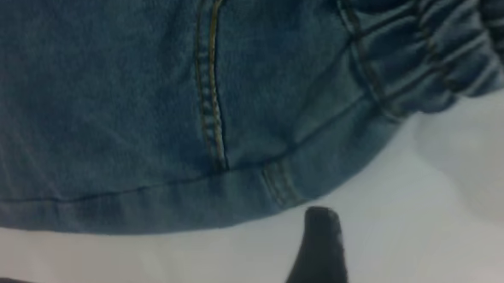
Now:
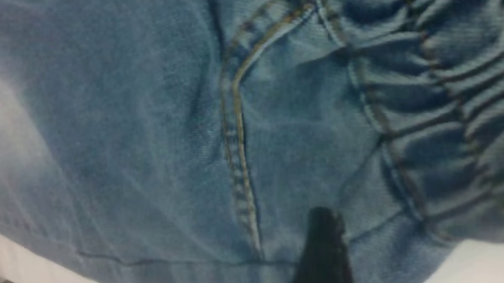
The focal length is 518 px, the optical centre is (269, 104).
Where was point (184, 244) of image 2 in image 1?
[138, 170]
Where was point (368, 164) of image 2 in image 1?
[338, 62]
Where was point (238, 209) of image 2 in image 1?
[204, 124]
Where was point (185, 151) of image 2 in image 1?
[154, 74]
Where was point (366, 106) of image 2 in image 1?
[341, 10]
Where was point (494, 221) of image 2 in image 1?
[437, 88]
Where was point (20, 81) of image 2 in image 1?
out of view
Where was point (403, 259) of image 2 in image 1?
[360, 137]
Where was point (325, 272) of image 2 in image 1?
on the gripper
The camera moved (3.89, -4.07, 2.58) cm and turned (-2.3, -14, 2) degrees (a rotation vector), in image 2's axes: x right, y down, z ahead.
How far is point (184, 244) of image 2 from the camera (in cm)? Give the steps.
In image 1: (138, 170)
Lens distortion: small
Corrected for the turn = (138, 170) rotated by (2.3, 14, -2) degrees = (269, 149)
Disparity in y = 149 - 244 = -95 px
Pixels from centre = 149 - 104 = 45 px
Depth = (focal length * move down - pixels from centre * move ahead) / disparity = (518 * (-4.07) - 45 * 2.58) / (-95) = (-2108.26 - 116.1) / (-95) = -2224.36 / (-95) = 23.4 cm
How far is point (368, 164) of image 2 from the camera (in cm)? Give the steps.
In image 1: (338, 62)
Lens distortion: small
Corrected for the turn = (338, 62) rotated by (2.3, 14, -2) degrees = (473, 33)
Disparity in y = 33 - 164 = -131 px
Pixels from centre = 33 - 104 = -71 px
Depth = (focal length * move down - pixels from centre * move ahead) / disparity = (518 * (-4.07) - (-71) * 2.58) / (-131) = (-2108.26 - (-183.18)) / (-131) = -1925.08 / (-131) = 14.7 cm
